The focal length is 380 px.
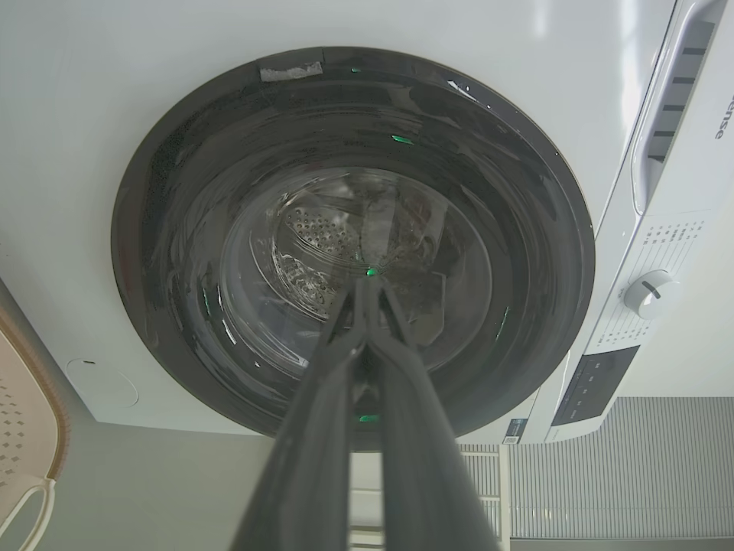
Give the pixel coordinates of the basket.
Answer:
(0, 428)

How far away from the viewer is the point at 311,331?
518 mm

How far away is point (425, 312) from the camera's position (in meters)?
0.485

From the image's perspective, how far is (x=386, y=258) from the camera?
1.509 ft

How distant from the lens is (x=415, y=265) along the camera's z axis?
456 mm
